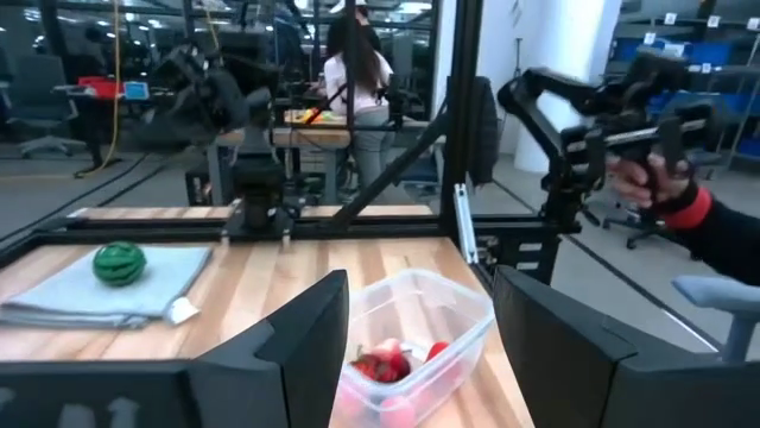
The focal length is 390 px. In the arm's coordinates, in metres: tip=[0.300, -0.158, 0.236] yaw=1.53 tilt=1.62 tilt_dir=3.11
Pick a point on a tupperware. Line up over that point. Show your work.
Tupperware: pixel (442, 312)
Going straight down, the gripper lands: below the image
Gap right in the image ≈ 0.067 m
Gap up in the image ≈ 0.286 m
Image right, in the arm's axes = (cos(yaw), sin(yaw)) = (cos(1.53), sin(1.53)) = (0.041, 0.999)
Image up, in the arm's axes = (-sin(yaw), cos(yaw)) = (-0.999, 0.041)
Move = gap right × image right + gap up × image up = 0.067 × (0.041, 0.999) + 0.286 × (-0.999, 0.041) = (-0.283, 0.079) m
Goal = tip + move = (0.300, -0.158) + (-0.283, 0.079) = (0.017, -0.079) m
Length of the move = √((-0.283)² + 0.079²) = 0.294 m
Lined up before moving (within 0.02 m)? 0.294 ≥ 0.02, so no
